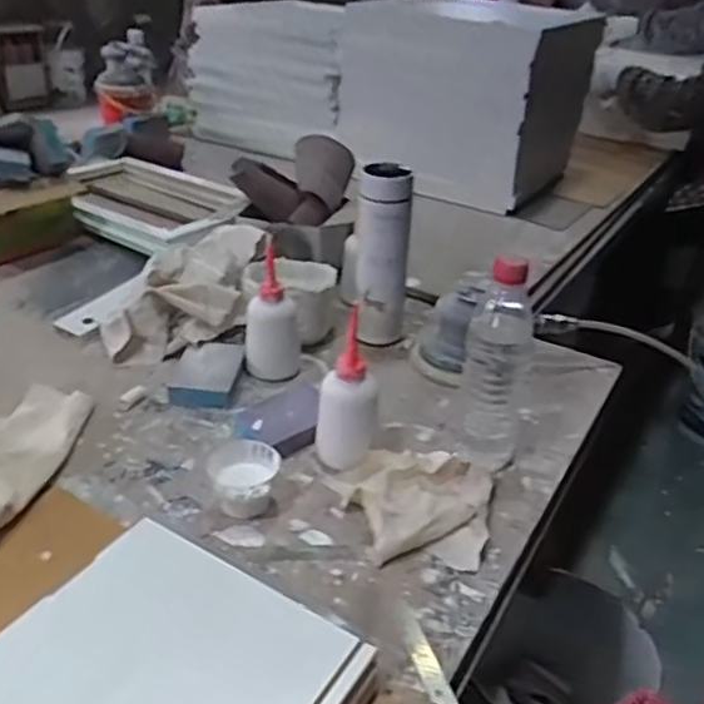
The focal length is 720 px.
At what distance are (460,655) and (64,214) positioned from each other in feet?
2.94

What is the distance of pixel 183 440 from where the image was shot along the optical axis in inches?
29.71

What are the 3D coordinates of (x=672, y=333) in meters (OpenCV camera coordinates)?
(0.898, -0.051, 2.018)

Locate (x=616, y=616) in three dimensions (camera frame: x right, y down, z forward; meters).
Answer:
(0.442, 0.442, 1.202)

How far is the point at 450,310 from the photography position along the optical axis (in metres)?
0.86

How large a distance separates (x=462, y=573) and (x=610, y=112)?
4.662ft

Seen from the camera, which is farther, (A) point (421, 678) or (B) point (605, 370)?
(B) point (605, 370)

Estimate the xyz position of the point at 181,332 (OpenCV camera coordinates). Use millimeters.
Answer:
(-205, -23, 860)

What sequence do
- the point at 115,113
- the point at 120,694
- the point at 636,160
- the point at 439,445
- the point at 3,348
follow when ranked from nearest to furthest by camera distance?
the point at 120,694 → the point at 439,445 → the point at 3,348 → the point at 115,113 → the point at 636,160

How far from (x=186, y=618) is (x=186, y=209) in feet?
2.94

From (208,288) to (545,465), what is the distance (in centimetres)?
43.3

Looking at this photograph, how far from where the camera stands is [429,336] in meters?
0.93

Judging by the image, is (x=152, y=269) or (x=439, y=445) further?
(x=152, y=269)

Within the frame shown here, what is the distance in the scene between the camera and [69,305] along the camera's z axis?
40.58 inches

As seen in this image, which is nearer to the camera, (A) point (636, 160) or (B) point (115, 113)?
(B) point (115, 113)

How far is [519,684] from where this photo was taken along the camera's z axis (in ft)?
4.10

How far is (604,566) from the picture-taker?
1.76 metres

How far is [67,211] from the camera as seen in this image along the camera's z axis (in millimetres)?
1126

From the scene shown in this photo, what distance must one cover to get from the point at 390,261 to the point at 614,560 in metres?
1.23

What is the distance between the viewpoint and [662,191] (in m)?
1.80

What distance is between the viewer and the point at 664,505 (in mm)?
1865

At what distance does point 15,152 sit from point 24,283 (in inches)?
7.58

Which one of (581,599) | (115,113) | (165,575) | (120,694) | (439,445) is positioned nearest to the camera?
(120,694)
